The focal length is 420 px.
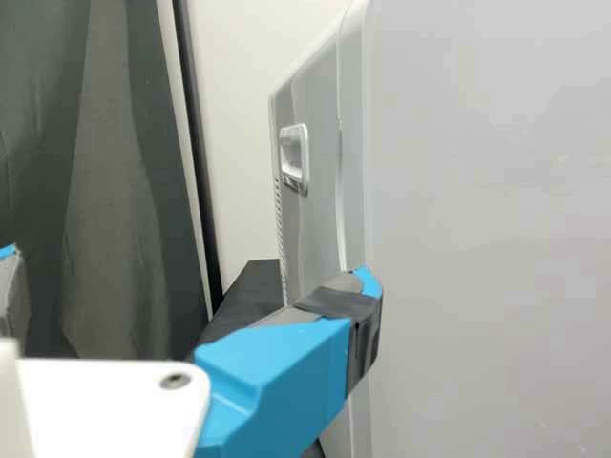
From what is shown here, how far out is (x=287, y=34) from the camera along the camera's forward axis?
78.1 centimetres

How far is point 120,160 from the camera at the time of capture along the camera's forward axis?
72.6 cm

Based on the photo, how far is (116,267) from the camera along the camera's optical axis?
759 millimetres

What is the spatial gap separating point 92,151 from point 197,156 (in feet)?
0.566

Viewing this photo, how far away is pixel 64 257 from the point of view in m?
0.754

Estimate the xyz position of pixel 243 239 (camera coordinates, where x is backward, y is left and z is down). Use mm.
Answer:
(-845, 118, 19)

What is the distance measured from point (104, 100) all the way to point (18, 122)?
5.71 inches

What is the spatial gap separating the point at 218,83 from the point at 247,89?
5.4cm

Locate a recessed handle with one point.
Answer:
(294, 157)

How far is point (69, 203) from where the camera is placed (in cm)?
73.6

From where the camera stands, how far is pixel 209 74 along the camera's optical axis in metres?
0.784

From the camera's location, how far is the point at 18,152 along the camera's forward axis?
0.719 meters

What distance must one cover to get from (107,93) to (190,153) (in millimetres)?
164

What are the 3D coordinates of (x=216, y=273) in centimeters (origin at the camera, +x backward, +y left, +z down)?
(-84.6, 17.3, 8.5)

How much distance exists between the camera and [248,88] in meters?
0.793
